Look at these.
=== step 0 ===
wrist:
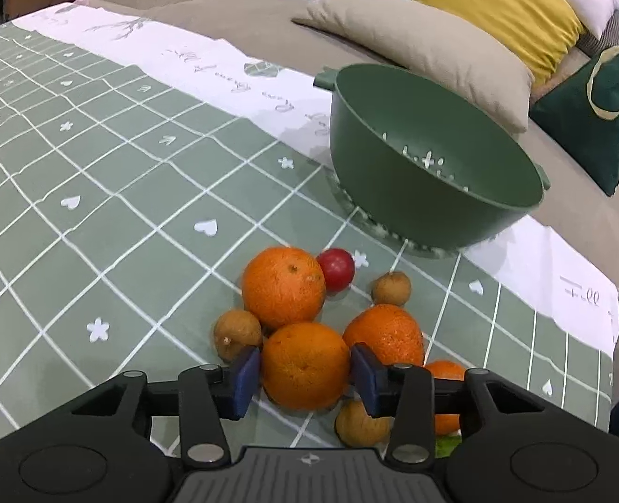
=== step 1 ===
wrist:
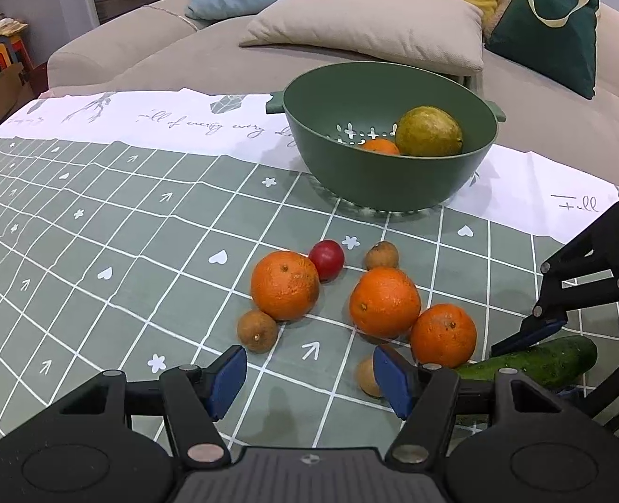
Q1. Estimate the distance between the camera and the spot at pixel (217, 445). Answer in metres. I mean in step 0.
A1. ~0.061 m.

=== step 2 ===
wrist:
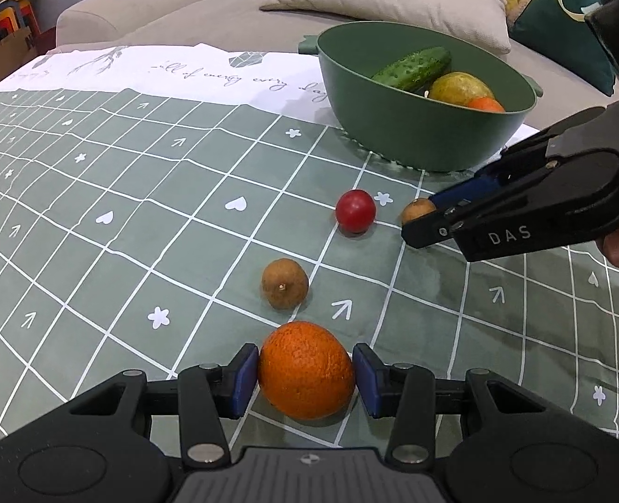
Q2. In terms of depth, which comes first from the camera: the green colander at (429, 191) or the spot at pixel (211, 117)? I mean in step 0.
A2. The green colander at (429, 191).

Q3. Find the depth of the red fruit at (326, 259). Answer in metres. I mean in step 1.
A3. ~0.246 m.

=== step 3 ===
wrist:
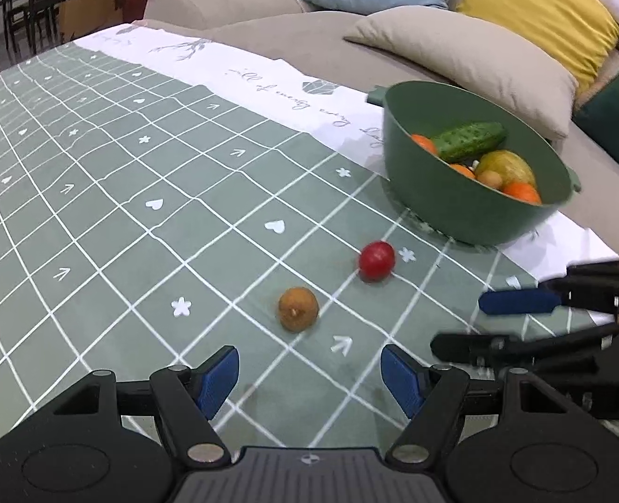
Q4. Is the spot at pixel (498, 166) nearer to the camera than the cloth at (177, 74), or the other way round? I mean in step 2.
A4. The spot at pixel (498, 166).

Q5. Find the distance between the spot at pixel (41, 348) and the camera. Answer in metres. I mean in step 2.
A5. ~0.170 m.

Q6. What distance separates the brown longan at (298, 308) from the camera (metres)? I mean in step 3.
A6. ~0.205 m.

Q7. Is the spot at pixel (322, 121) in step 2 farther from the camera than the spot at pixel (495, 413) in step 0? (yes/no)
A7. Yes.

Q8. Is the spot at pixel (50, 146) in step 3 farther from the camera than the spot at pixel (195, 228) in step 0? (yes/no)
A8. Yes.

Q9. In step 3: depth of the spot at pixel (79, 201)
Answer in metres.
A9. ~0.264 m.

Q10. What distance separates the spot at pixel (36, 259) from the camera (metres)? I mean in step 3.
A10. ~0.220 m.

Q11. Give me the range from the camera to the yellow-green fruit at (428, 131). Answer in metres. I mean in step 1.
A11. ~0.303 m.

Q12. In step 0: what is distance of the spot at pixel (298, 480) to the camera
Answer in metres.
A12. ~0.049 m.

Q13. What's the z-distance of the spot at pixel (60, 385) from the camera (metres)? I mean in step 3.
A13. ~0.167 m.

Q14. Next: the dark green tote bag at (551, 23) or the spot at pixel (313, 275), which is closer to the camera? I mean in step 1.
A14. The spot at pixel (313, 275).

